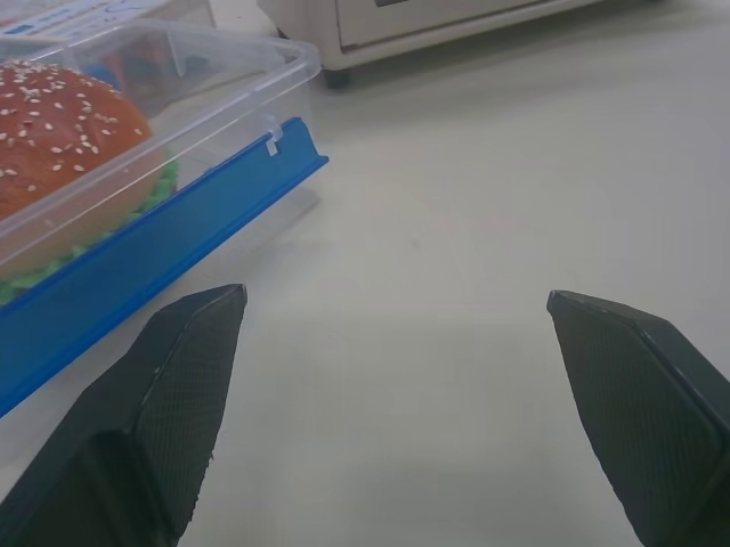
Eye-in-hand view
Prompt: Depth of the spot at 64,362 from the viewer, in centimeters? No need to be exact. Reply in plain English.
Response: In camera coordinates, the spot at 64,362 has a depth of 13cm.

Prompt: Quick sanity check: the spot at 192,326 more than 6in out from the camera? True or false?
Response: False.

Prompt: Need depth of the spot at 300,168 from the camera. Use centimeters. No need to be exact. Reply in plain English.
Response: Looking through the camera, the spot at 300,168 is about 19cm away.

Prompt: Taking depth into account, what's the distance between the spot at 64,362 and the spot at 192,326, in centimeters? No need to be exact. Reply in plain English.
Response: Straight-line distance, the spot at 64,362 to the spot at 192,326: 9cm.

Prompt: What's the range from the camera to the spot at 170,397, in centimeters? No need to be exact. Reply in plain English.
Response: Seen from the camera, the spot at 170,397 lies at a depth of 6cm.

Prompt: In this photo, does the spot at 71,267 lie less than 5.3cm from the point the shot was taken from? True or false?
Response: False.

